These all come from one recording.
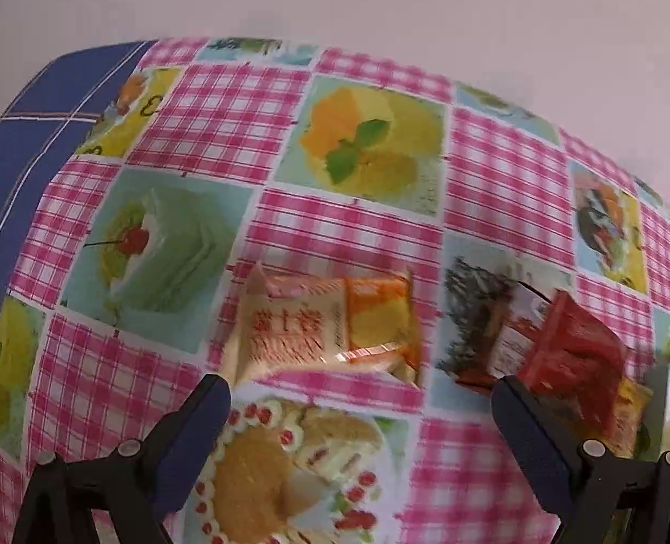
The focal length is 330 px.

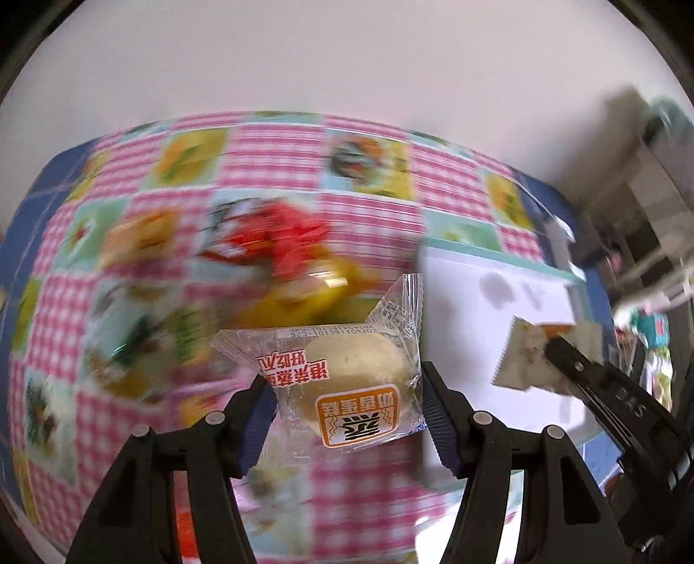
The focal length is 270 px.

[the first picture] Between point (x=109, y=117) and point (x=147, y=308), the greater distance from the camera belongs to point (x=109, y=117).
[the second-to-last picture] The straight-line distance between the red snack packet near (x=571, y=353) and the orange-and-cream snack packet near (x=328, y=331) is 0.131 meters.
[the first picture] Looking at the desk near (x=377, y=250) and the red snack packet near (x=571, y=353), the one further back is the desk.
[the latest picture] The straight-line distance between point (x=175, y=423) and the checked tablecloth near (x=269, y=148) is 0.327 meters.
